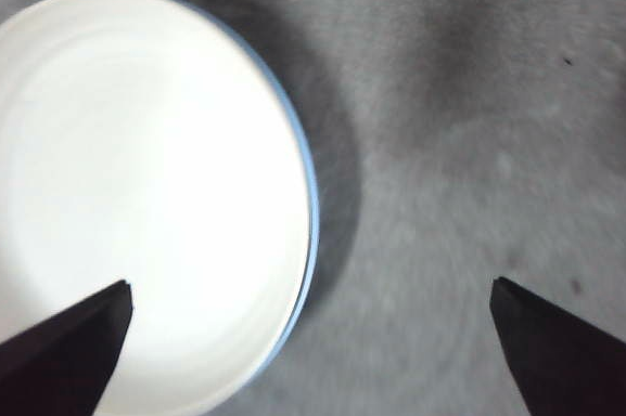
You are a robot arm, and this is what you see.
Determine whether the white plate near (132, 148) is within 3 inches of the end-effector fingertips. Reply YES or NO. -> NO
